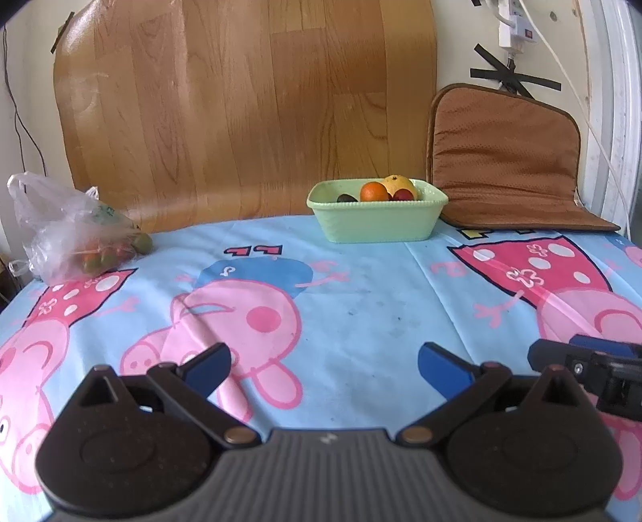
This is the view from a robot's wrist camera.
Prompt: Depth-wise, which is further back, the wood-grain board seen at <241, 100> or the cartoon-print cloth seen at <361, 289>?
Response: wood-grain board

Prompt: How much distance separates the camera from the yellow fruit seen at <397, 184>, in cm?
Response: 40.5

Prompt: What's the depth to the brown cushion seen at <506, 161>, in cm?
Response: 45.6

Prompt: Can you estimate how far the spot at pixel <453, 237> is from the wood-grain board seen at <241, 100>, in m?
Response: 0.387

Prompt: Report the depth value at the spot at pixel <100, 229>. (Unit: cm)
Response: 34.7

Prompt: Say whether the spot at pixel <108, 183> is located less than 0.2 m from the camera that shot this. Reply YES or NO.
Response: NO.

